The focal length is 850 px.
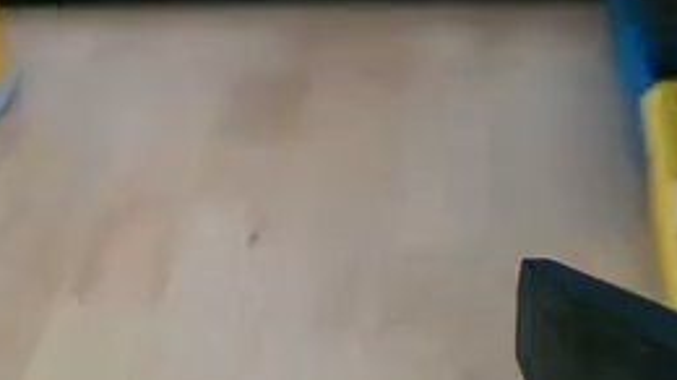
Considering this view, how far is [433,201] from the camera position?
1.314 ft

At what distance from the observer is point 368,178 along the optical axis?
0.411 m

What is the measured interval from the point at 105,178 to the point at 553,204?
20.9 centimetres

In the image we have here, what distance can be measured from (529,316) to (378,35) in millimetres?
394

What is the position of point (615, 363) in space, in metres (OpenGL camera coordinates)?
(0.027, -0.017, -0.095)

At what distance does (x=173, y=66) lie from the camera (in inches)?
18.89

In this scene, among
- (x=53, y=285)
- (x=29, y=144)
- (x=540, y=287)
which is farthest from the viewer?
(x=29, y=144)

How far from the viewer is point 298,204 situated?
40.1 cm

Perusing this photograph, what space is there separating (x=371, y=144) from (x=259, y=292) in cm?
10.4

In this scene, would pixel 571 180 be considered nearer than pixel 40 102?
Yes

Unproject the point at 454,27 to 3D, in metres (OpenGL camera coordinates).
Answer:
(0.062, 0.092, -0.493)

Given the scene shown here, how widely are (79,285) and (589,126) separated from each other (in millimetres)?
251

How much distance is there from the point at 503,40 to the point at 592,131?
0.264 ft

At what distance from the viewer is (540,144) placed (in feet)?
1.394

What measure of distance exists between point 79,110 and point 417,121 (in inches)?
7.20

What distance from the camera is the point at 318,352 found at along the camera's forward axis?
13.56 inches

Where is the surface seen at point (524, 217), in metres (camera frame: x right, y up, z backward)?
(0.077, -0.011, -0.392)

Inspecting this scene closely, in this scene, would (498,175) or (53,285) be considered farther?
(498,175)

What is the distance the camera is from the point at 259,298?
0.363 meters

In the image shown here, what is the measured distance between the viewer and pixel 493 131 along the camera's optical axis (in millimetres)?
432

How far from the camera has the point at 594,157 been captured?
41.7 centimetres

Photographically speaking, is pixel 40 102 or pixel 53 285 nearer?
pixel 53 285

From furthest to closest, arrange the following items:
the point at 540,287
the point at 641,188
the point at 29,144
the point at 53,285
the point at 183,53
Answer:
the point at 183,53, the point at 29,144, the point at 641,188, the point at 53,285, the point at 540,287
